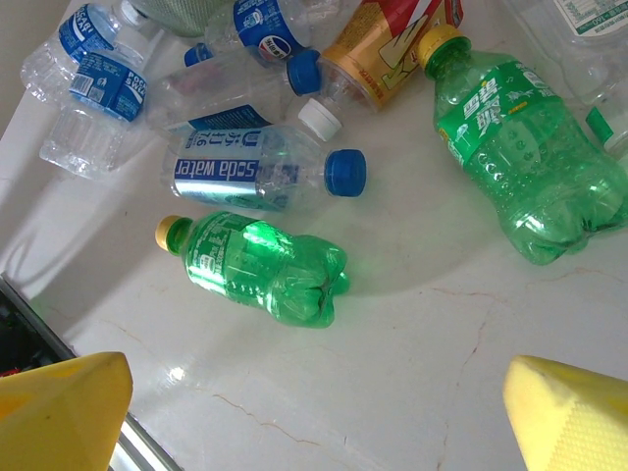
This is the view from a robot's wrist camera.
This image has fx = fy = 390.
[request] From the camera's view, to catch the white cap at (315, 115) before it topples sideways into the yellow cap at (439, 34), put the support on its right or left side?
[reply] right
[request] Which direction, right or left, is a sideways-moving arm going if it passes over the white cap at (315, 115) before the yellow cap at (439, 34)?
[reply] right
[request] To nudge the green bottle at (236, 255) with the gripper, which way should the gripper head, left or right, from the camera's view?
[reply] left
